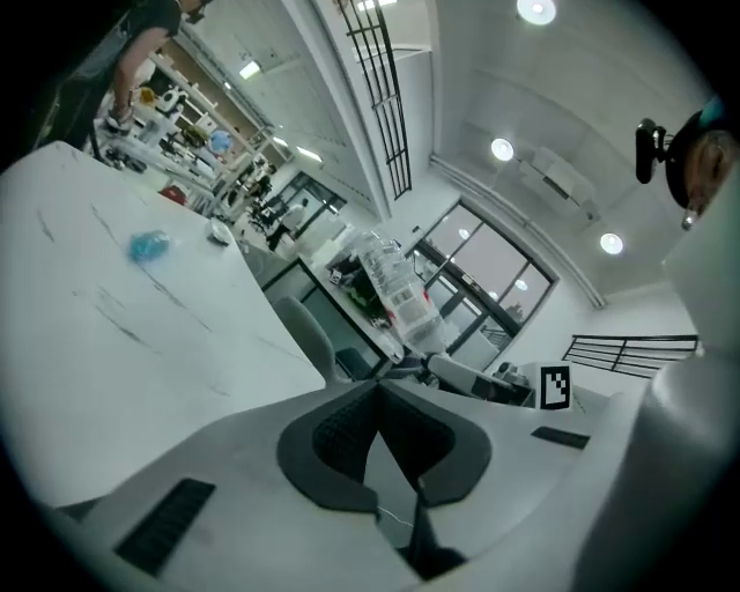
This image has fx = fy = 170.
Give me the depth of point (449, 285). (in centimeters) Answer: 425.6cm.
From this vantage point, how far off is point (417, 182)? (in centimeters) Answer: 451.2cm.
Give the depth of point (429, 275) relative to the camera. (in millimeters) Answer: 4398mm.
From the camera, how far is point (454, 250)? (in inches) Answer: 170.6in.
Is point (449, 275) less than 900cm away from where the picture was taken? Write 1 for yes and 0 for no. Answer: 1
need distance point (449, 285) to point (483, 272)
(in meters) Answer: 0.997m.
